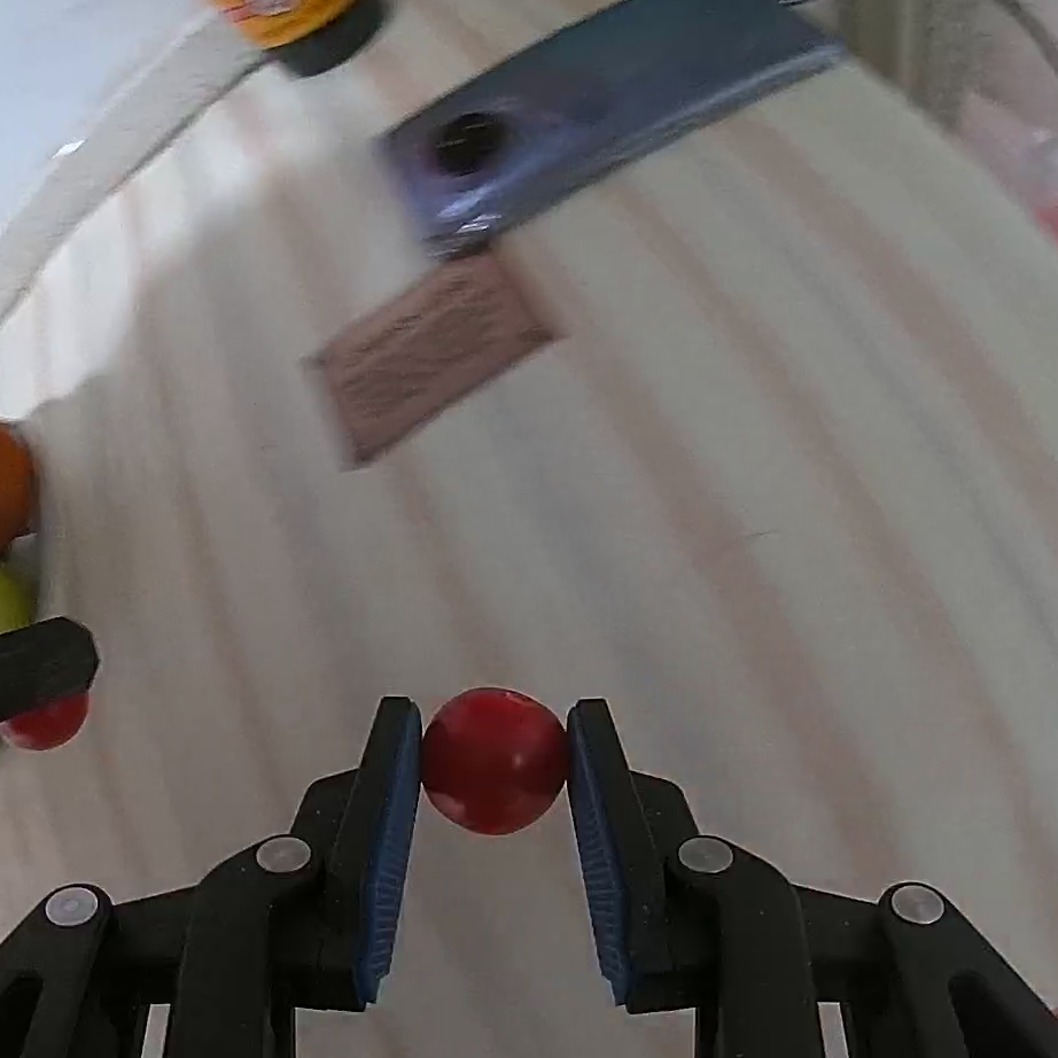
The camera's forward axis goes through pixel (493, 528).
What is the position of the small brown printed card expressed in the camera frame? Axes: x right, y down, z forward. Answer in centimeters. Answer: -0.7, -6.5, 20.5
